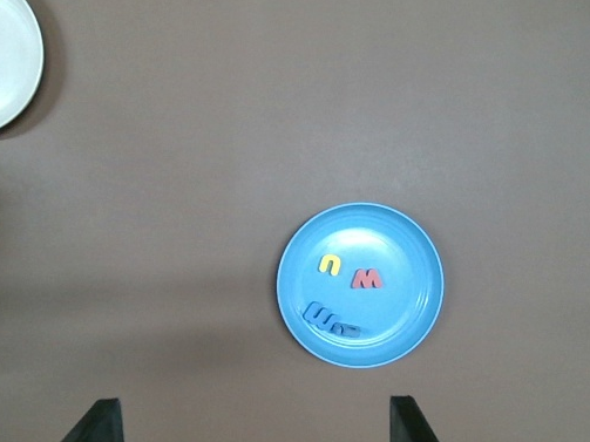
Camera-to-point x=509, y=198 range? (in inches) Answer: 22.0
Camera-to-point x=522, y=196 range? (in inches) Answer: 22.0
Camera-to-point x=51, y=20 range? (in inches) Answer: 21.7
Camera-to-point x=337, y=317 range? (in inches) Answer: 21.8
Camera-to-point x=391, y=349 range? (in inches) Answer: 21.3
Camera-to-point x=109, y=357 range? (in inches) Answer: 21.9
Distance between point x=337, y=317 and point x=522, y=196 please
(in inches) Answer: 10.7
Tell me the distance between the camera and point x=549, y=81. (in inches) Answer: 22.0
